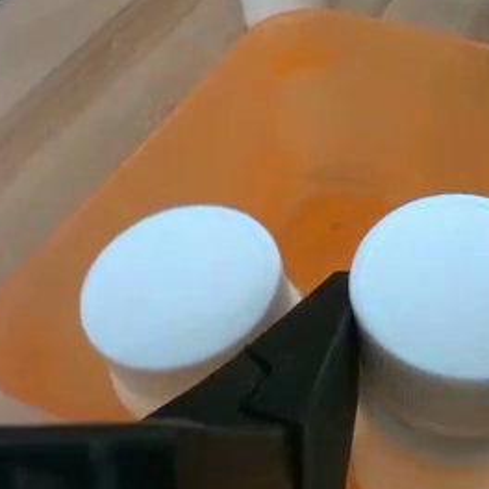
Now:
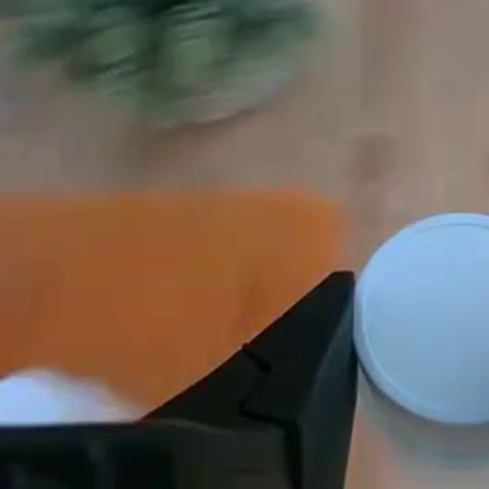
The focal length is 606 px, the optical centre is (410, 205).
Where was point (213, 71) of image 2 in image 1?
out of view
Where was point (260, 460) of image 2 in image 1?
on the gripper
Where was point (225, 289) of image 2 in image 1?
out of view
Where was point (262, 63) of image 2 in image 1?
out of view
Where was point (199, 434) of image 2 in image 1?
on the gripper
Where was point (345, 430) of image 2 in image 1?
on the gripper
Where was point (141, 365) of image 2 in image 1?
out of view
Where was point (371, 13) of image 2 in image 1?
out of view
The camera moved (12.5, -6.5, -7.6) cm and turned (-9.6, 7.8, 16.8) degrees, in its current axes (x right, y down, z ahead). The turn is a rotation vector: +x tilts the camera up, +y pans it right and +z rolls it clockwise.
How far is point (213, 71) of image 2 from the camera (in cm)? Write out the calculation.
Same point in image 1: out of view, so can't triangulate
Depth ≈ 25.7 cm
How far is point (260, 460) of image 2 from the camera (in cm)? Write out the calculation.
Same point in image 1: it moves with the camera, so can't triangulate
Depth ≈ 5.4 cm
